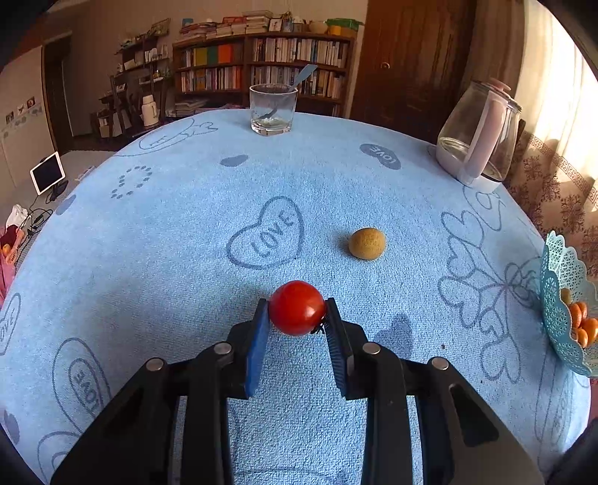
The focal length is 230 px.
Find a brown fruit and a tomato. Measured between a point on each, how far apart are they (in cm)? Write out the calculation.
Brown fruit: at (367, 243), depth ≈ 16.5 cm
Tomato: at (296, 308), depth ≈ 10.6 cm
Difference in the image plane ≈ 6.1 cm
Depth difference = 16.5 - 10.6 = 5.9 cm
Straight-line distance = √(difference in the image plane² + depth difference²) = √(6.1² + 5.9²) = 8.5 cm
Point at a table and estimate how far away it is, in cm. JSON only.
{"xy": [150, 231], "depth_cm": 17.1}
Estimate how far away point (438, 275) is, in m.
0.171
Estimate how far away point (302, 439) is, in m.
0.090
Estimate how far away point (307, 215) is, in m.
0.203
